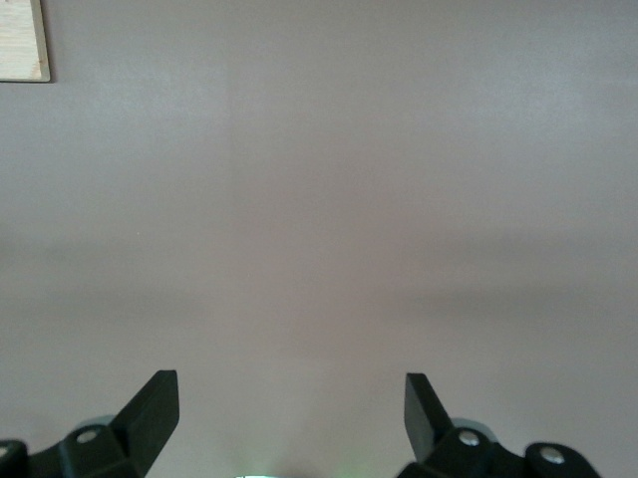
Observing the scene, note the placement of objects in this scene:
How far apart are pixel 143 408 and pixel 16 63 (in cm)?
58.7

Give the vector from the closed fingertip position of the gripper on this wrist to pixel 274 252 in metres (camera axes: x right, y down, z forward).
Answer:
(-0.056, -0.043, 0.386)

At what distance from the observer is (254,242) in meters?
0.547

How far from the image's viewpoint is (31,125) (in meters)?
0.524

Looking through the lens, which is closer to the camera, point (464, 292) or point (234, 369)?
point (464, 292)

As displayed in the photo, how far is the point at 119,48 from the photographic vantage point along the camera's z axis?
19.59 inches

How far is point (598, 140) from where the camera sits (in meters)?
0.498

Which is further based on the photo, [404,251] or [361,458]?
[361,458]

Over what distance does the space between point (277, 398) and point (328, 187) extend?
338mm

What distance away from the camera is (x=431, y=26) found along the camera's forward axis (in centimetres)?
47.6

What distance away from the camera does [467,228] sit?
1.739 feet

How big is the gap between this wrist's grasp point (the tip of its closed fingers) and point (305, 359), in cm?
43.8

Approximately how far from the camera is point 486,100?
49.2cm

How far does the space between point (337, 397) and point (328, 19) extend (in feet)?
1.753

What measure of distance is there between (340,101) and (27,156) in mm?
442

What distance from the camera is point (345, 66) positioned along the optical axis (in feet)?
1.610

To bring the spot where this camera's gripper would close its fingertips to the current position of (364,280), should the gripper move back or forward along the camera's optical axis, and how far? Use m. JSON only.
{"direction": "forward", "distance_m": 0.389}

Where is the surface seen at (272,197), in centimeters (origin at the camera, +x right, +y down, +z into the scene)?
(-6.7, -5.9, 53.2)

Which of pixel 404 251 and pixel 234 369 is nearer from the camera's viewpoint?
pixel 404 251

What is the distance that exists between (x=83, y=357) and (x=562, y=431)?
75.6 cm

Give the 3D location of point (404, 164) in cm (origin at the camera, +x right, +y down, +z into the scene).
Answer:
(11.0, -10.1, 51.5)

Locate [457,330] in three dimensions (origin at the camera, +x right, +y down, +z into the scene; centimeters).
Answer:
(19.8, 13.1, 56.3)

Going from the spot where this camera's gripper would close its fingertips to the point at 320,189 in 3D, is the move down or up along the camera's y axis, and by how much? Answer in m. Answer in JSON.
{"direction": "up", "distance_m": 0.129}

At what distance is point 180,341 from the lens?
0.587m

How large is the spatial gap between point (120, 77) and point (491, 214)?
53.1 cm
